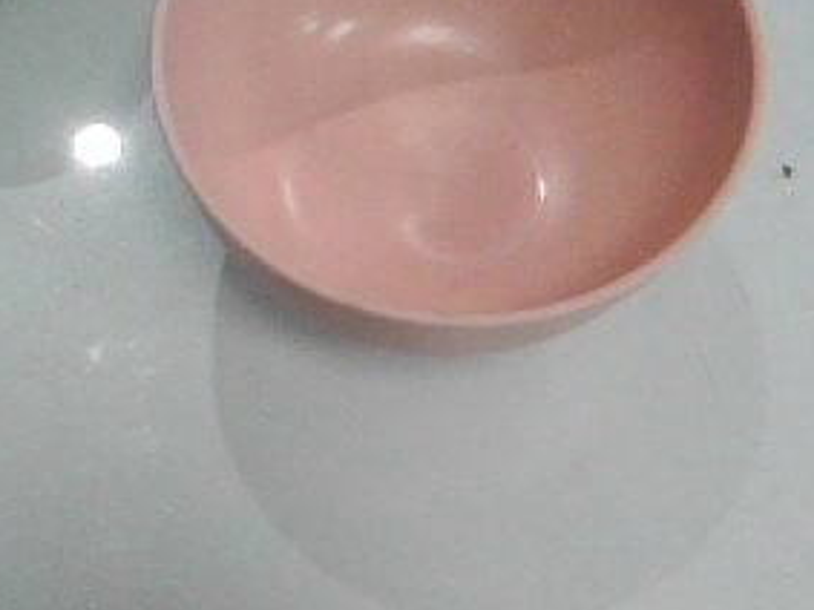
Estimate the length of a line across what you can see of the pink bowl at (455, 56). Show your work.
Actual size ≈ 13.3 cm
Opposite edges: (156, 79), (757, 79)
Size in the image = 757 - 156 = 601 px
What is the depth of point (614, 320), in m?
0.357
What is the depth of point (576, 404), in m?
0.349
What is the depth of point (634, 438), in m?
0.346
